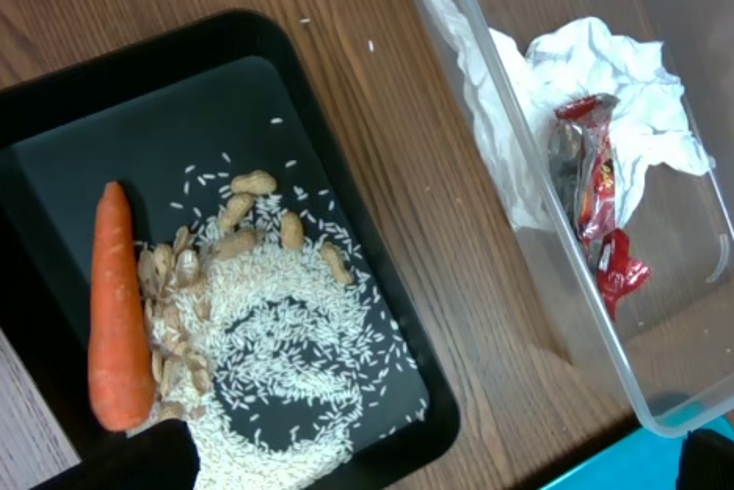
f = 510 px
the black tray @ 24,264 side-to-side offset from the jaws: left by 23 cm
hand lateral shift for the carrot @ 121,383: left by 17 cm
the carrot @ 121,383 forward distance from tips along the gripper's axis: 14 cm
